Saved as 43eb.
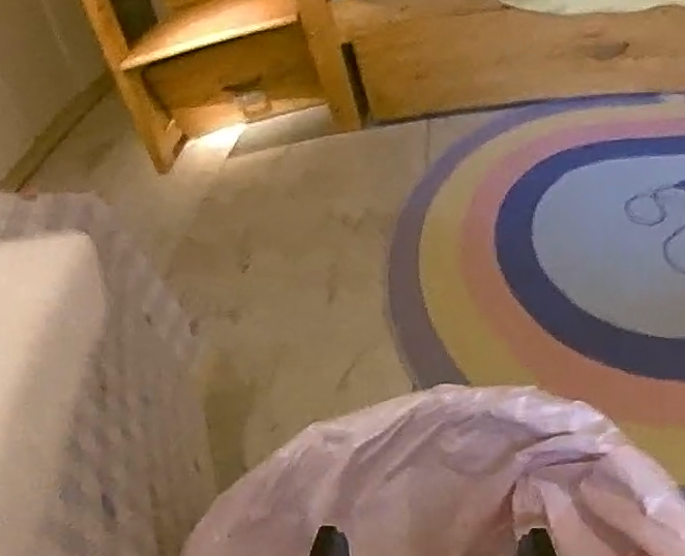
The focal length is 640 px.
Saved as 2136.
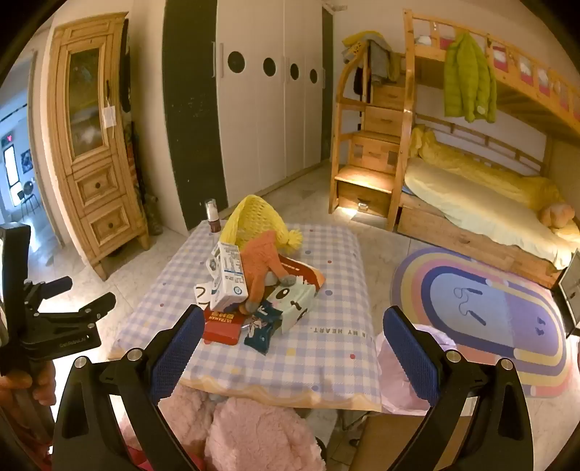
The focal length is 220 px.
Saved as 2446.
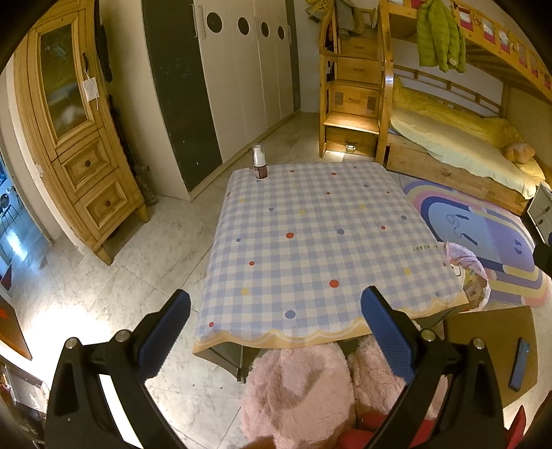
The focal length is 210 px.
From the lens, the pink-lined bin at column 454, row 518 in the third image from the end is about 0.398 metres away.
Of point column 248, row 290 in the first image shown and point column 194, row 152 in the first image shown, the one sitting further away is point column 194, row 152 in the first image shown.
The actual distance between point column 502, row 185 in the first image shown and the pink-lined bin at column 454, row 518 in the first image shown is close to 0.700 metres.
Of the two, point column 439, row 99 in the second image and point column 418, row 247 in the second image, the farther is point column 439, row 99 in the second image.
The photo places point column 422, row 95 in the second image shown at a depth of 1.779 metres.
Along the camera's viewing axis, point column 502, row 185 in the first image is 0.999 metres out.
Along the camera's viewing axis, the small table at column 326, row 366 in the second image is 0.297 metres out.
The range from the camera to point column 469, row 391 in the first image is 0.360 metres.
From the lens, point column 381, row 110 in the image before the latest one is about 1.592 metres away.
